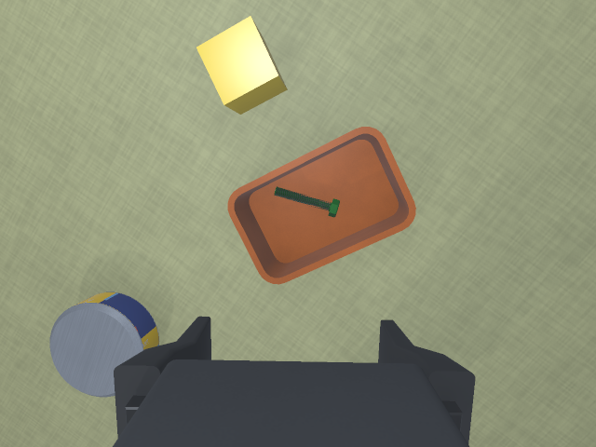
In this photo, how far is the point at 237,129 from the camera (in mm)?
294

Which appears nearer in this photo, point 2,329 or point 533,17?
point 533,17

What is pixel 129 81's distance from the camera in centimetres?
29.9

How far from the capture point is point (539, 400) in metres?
0.30

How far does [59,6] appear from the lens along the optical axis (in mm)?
297

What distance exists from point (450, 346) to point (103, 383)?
293 mm

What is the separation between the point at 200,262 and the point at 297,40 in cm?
19.9

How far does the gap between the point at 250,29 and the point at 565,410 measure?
1.262 feet

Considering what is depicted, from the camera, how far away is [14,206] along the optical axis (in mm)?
327

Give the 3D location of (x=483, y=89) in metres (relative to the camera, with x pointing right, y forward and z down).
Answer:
(0.139, 0.269, -0.100)

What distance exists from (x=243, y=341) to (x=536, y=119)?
29.6 cm

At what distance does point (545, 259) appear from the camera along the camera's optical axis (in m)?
0.28

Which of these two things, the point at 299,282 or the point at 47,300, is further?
the point at 47,300

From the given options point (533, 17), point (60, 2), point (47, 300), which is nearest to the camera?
point (533, 17)

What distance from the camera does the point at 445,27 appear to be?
26.6 cm

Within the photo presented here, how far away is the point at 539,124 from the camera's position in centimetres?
26.8

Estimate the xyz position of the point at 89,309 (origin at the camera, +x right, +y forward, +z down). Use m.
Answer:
(-0.171, 0.294, 0.071)
